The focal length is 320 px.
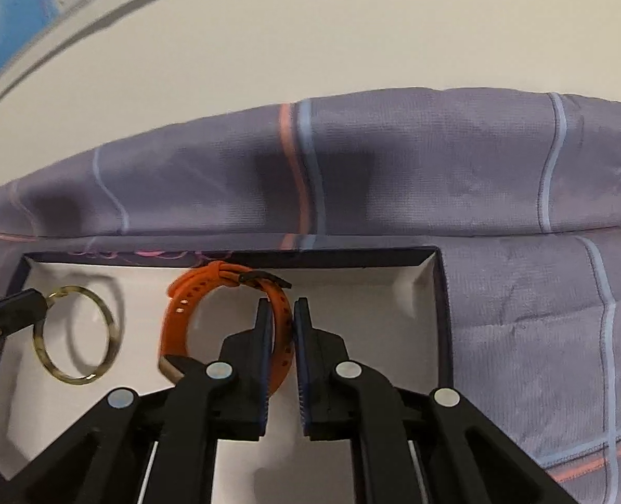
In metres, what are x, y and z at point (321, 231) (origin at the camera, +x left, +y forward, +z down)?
(-0.007, 0.223, -0.014)

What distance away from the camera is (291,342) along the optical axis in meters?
0.124

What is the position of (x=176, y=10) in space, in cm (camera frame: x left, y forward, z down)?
(7.1, 12.6, -13.2)

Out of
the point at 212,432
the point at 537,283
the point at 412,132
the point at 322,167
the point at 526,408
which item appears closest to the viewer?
the point at 212,432

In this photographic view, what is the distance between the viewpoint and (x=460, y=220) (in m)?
0.192

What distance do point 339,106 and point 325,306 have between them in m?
0.109

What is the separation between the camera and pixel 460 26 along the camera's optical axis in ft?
0.408

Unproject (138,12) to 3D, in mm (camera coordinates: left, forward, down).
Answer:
(95, 124, -136)

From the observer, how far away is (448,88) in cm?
15.7

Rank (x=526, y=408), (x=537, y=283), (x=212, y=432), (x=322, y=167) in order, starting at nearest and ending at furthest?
(x=212, y=432), (x=526, y=408), (x=537, y=283), (x=322, y=167)

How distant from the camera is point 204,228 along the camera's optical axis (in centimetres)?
23.4

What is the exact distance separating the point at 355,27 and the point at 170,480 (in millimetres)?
190

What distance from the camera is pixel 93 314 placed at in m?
0.174

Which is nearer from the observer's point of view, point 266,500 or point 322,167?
point 266,500

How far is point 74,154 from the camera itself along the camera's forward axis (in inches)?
8.68

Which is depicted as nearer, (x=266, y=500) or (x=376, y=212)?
(x=266, y=500)

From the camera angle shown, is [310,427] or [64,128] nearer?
[310,427]

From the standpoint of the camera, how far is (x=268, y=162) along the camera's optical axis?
19.0 cm

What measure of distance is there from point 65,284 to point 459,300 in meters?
0.260

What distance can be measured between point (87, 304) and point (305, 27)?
22.2 centimetres

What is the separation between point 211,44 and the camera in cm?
14.7

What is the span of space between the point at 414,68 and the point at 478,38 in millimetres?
44

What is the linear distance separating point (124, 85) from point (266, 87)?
10.0 cm
